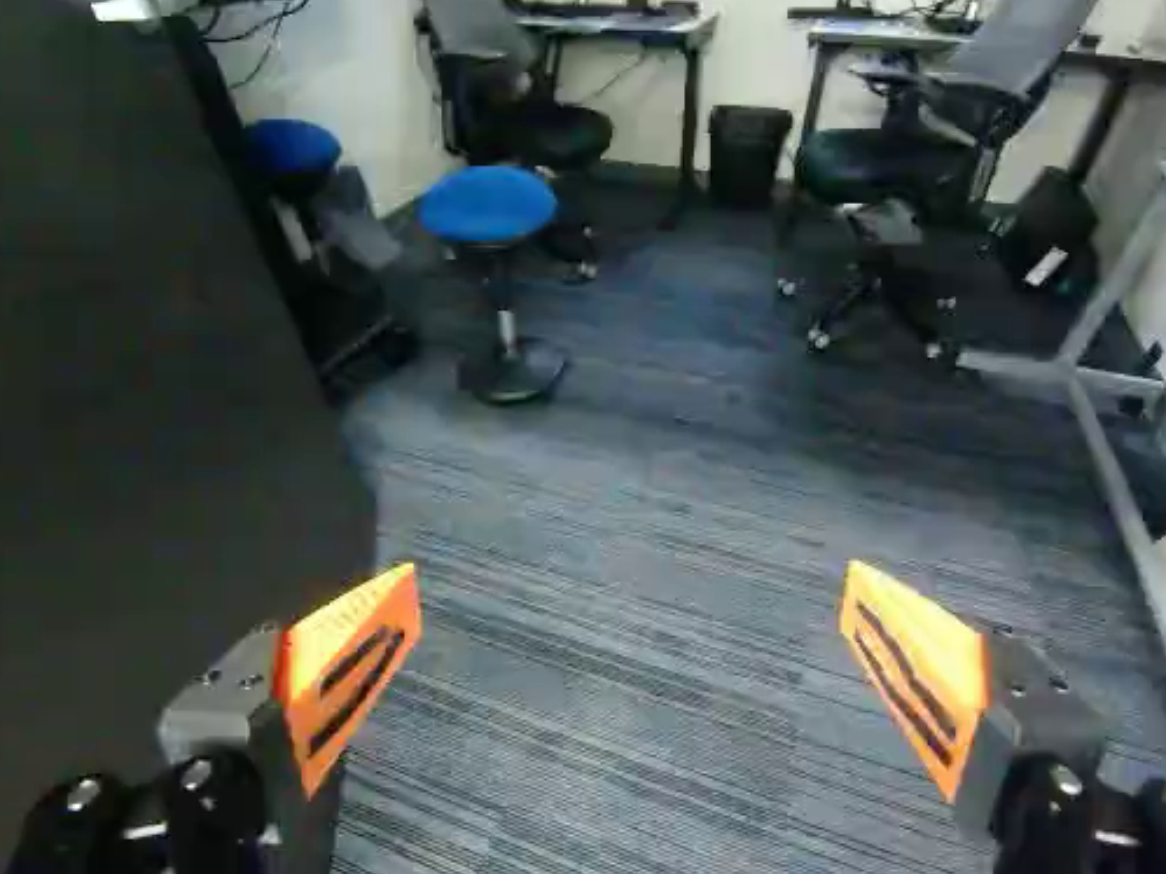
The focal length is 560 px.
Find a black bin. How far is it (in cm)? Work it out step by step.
Position in the image: (748, 136)
Opposite edges: (711, 156), (776, 156)
Size in the image = 776 - 711 = 65 px
Physical size ≈ 30.1 cm
Depth = focal length * physical size / size in the image = 560 * 30.1 / 65 = 259.3 cm
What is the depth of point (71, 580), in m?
0.454
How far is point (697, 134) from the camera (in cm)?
285.3
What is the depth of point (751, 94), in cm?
263.9
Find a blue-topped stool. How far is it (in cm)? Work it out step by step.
Position in the image: (484, 211)
Opposite edges: (477, 166), (533, 397)
Size in the image = sqrt((533 - 477)^2 + (397 - 166)^2) = 238 px
Physical size ≈ 60.9 cm
Depth = focal length * physical size / size in the image = 560 * 60.9 / 238 = 143.3 cm
